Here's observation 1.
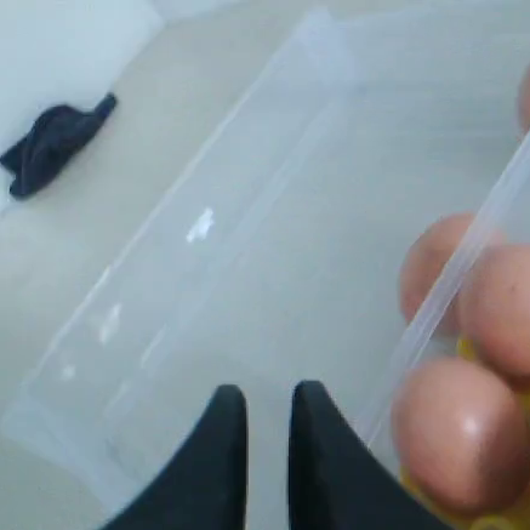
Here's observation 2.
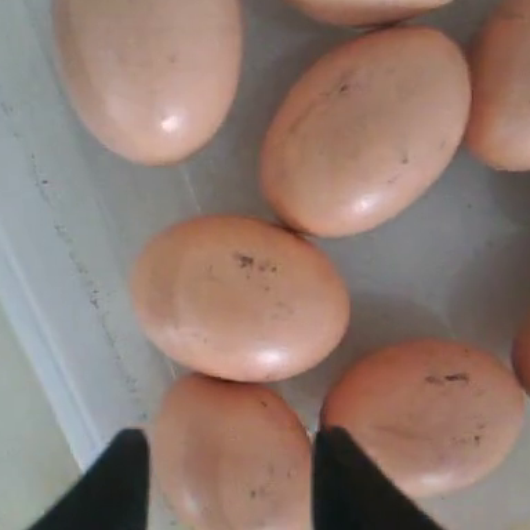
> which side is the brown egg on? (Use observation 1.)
Right.
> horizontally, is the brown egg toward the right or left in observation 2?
Right.
